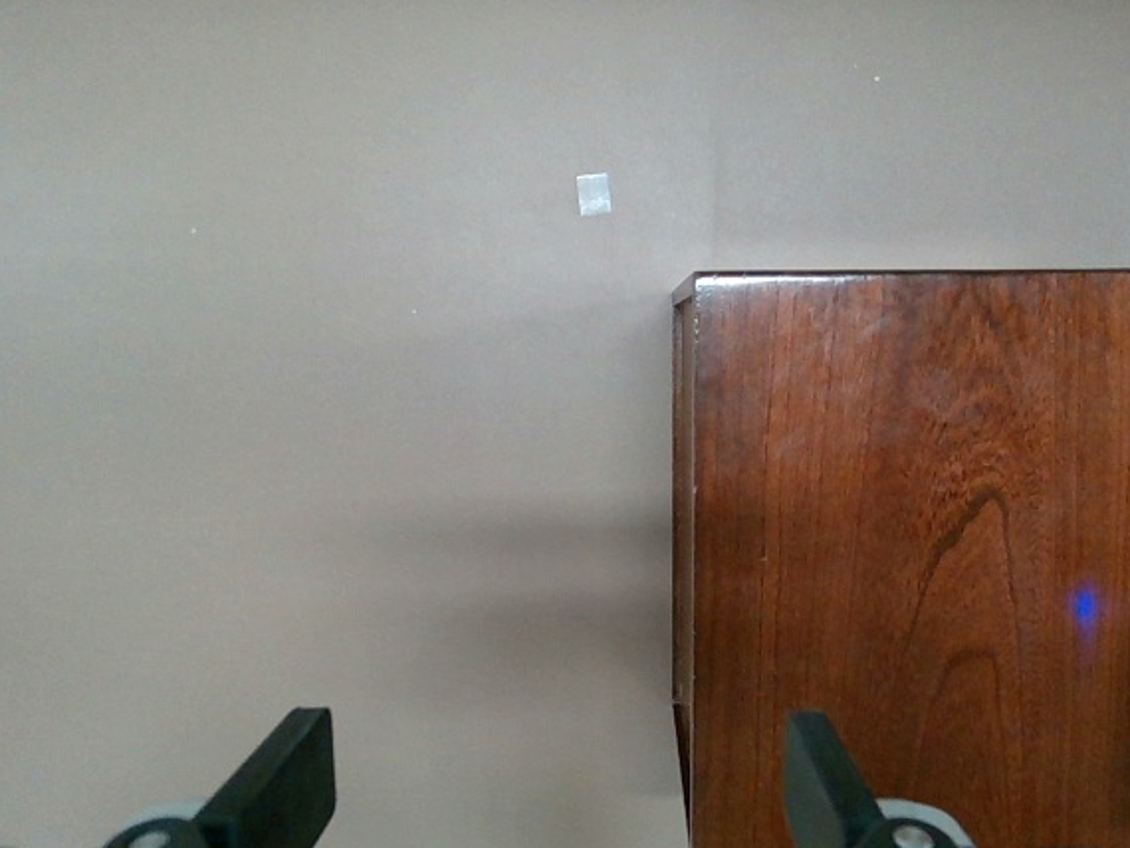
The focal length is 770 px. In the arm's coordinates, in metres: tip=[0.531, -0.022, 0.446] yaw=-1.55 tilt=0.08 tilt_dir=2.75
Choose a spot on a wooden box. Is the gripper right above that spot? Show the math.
Wooden box: at (926, 460)
Where the gripper would land: (613, 426)
Error right in the picture ≈ 0.169 m
Error up in the picture ≈ 0.009 m (as if seen from straight overhead; perspective puts the point's pixel below the landing spot)
Picture right, in the arm's axes = (cos(yaw), sin(yaw)) = (cos(-1.55), sin(-1.55)) = (0.021, -1.000)
Picture up, in the arm's axes = (-sin(yaw), cos(yaw)) = (1.000, 0.021)
Move = error right × picture right + error up × picture up = 0.169 × (0.021, -1.000) + 0.009 × (1.000, 0.021) = (0.013, -0.169) m
New position = tip + move = (0.531, -0.022) + (0.013, -0.169) = (0.544, -0.191) m
Distance to move = √(0.013² + (-0.169)²) = 0.169 m
Lined up (within 0.02 m)? 0.169 ≥ 0.02, so no
